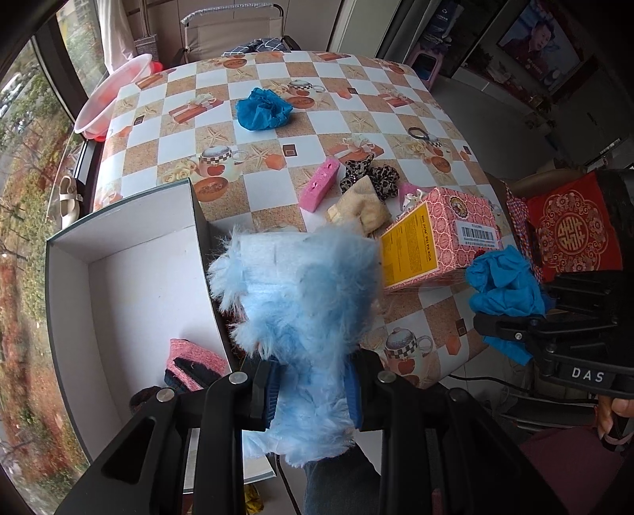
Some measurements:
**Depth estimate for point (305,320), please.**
81 mm

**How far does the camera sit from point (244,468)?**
164 mm

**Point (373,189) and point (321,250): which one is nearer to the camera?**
point (321,250)

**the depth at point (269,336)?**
85 mm

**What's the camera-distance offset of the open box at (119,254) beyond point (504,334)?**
139 mm

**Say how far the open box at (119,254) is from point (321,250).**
316 mm

